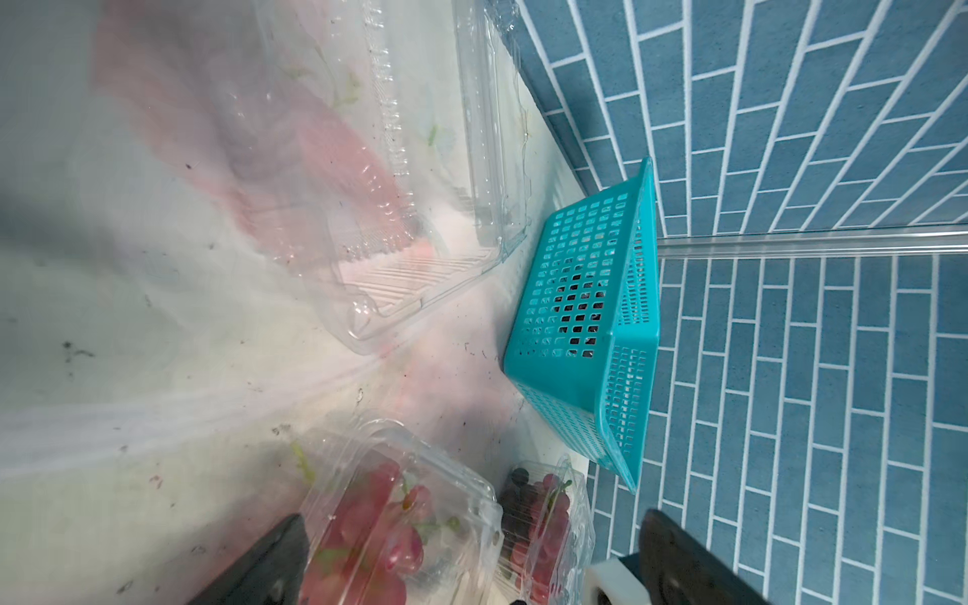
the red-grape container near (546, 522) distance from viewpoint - 32cm
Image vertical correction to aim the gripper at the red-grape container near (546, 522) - down
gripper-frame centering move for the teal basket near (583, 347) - 9cm to the right, 5cm down
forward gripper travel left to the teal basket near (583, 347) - 17cm
